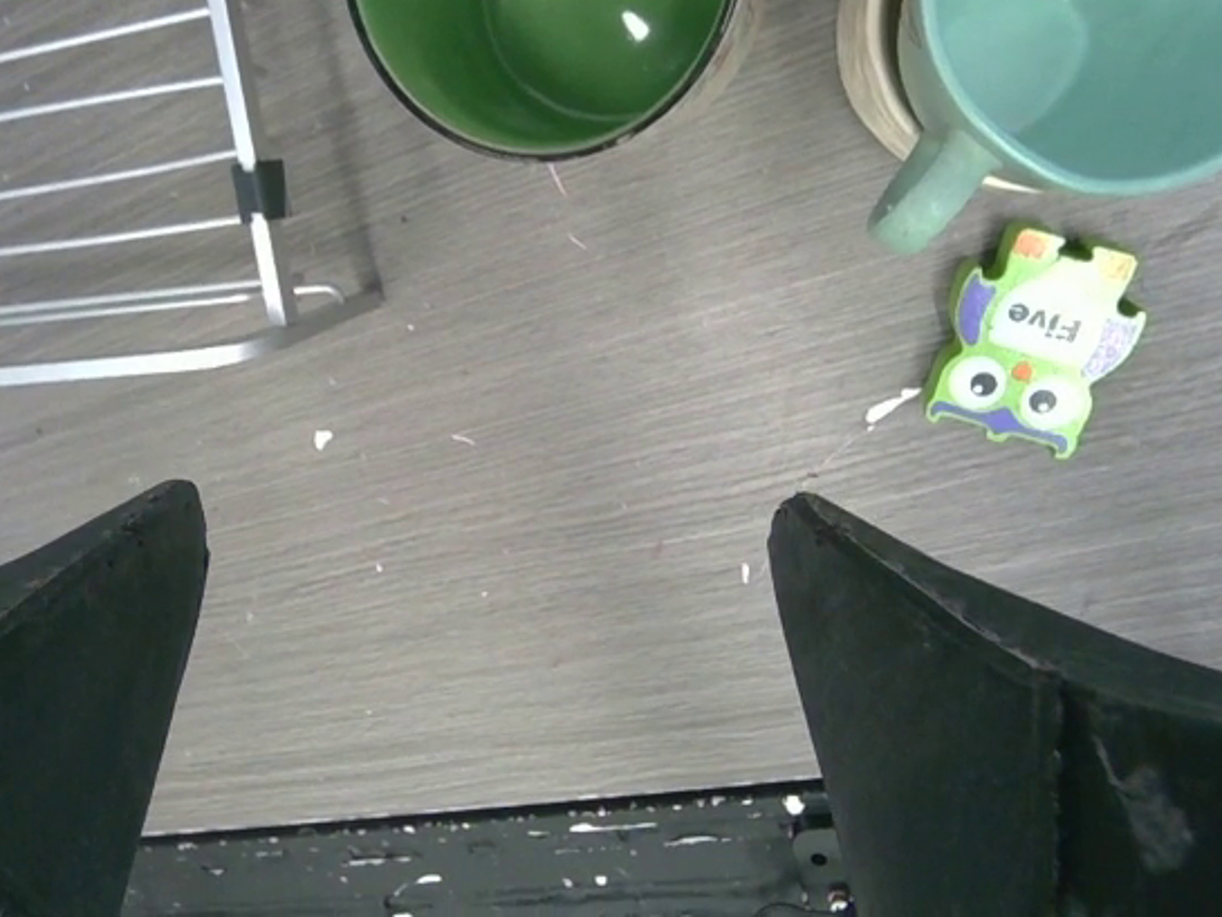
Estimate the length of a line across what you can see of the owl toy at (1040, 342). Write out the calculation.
Actual size ≈ 6.3 cm
Endpoints: (1014, 436), (1067, 246)
Apparent size = √((1067 - 1014)² + (436 - 246)²) = 197 px
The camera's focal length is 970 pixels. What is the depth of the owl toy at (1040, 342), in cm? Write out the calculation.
Distance from the camera = focal length × actual size / apparent size = 970 × 6.3 / 197 = 31.0 cm
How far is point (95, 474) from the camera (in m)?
0.467
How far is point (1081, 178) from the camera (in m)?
0.191
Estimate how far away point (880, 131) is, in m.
0.289
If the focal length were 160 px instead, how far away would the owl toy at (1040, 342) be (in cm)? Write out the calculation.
Distance from the camera = focal length × actual size / apparent size = 160 × 6.3 / 197 = 5.1 cm
